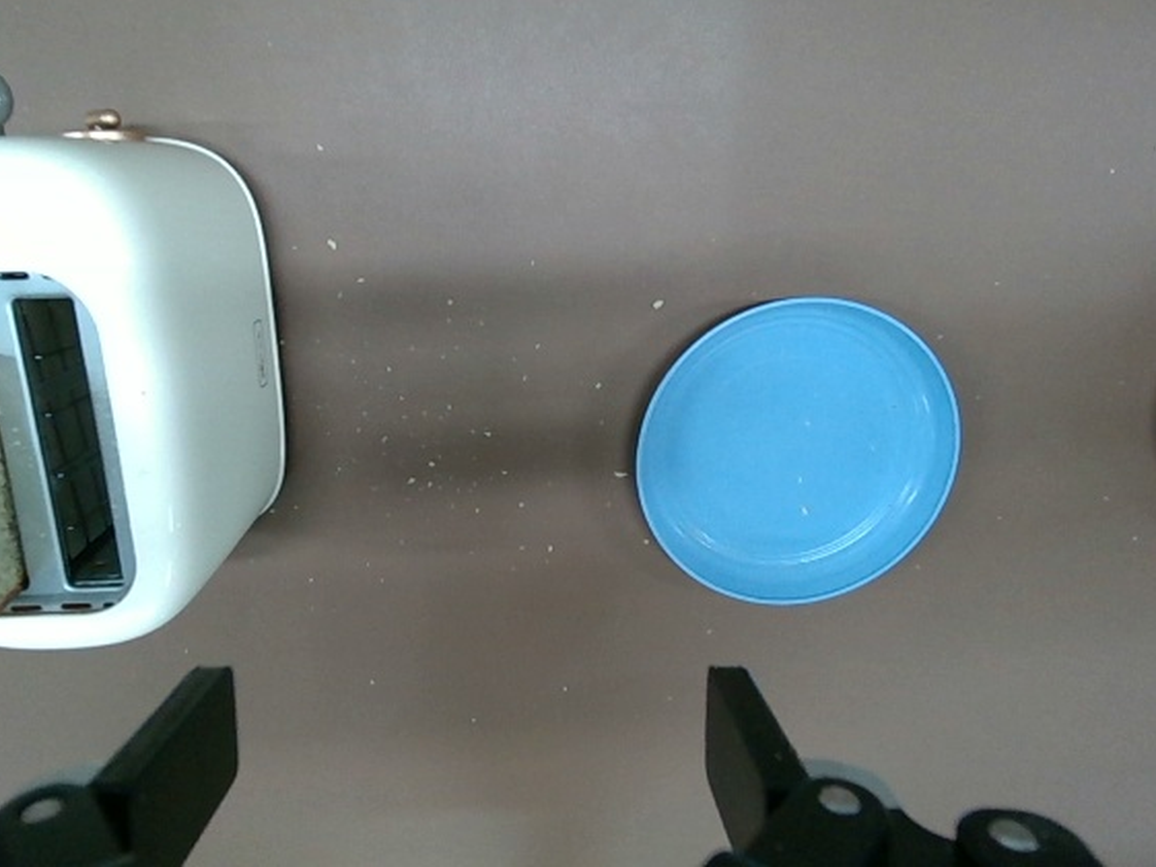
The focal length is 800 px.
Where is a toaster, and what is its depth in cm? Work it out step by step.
Position in the image: (97, 250)
Edge pixels: (42, 139), (98, 643)
Apparent size = √((98 − 42)² + (643 − 139)²) = 507 px
True size ≈ 21.4 cm
Distance from the camera = focal length × true size / apparent size = 800 × 21.4 / 507 = 33.8 cm
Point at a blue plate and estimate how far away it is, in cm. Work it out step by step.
Position in the image: (798, 449)
Edge pixels: (637, 451), (957, 451)
Apparent size = 957 − 637 = 320 px
True size ≈ 19.7 cm
Distance from the camera = focal length × true size / apparent size = 800 × 19.7 / 320 = 49.2 cm
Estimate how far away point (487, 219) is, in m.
0.47
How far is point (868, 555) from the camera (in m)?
0.51
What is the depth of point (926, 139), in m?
0.46
